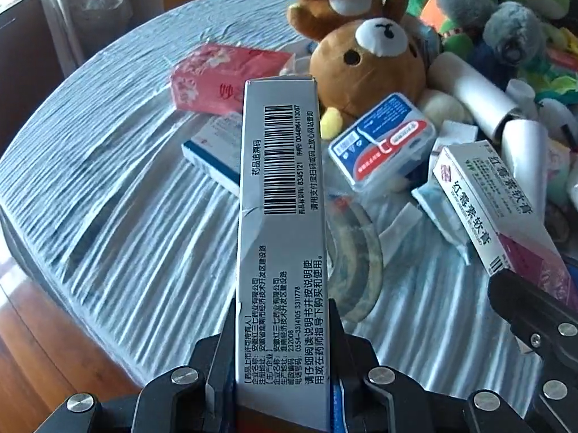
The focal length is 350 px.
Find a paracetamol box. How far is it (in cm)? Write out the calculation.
Location: (282, 315)
Edges: (236, 306), (326, 305)
Span in the image = √((326 − 236)² + (306 − 305)²) = 90 px
Actual span ≈ 2.2 cm
Distance = focal length × actual span ÷ span in the image = 350 × 2.2 ÷ 90 = 8.6 cm
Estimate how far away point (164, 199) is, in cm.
30.2
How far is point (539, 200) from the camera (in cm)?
23.1
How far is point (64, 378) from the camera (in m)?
0.862
